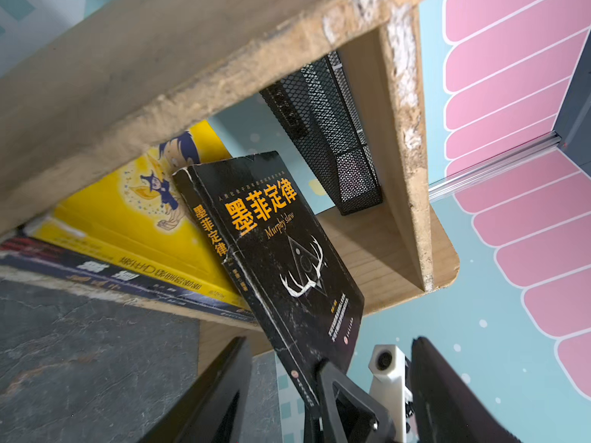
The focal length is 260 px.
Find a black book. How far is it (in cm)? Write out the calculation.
Pixel: (248, 207)
Edges: (220, 161), (346, 369)
Apparent span = √((346 - 220)² + (369 - 161)²) = 243 px
True span ≈ 21.1 cm
Distance = focal length × true span / apparent span = 260 × 21.1 / 243 = 22.6 cm
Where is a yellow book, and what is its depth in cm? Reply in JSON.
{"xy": [123, 222], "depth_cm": 14.7}
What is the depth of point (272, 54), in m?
0.083
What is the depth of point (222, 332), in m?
0.473
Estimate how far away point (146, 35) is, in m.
0.125
